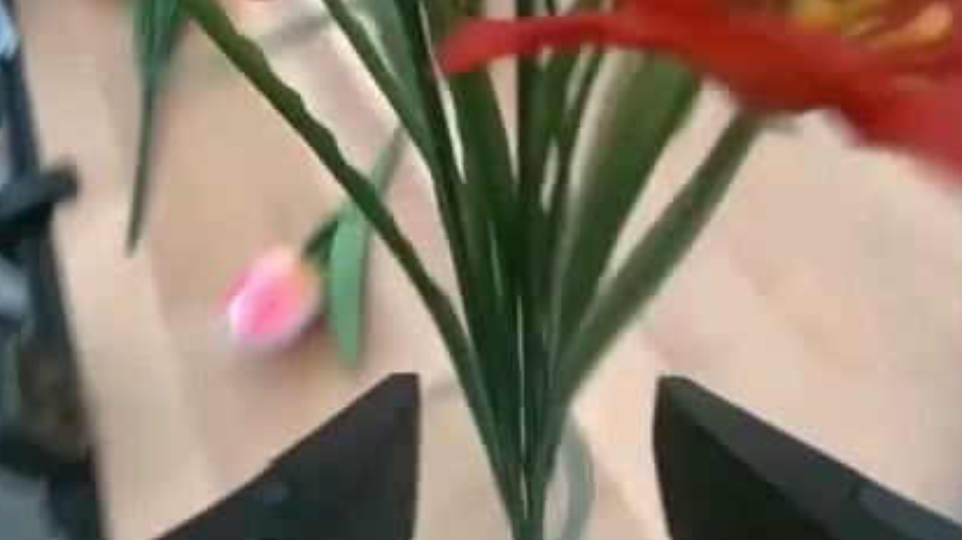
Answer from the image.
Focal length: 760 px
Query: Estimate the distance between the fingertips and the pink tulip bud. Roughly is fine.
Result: Approx. 228 millimetres.
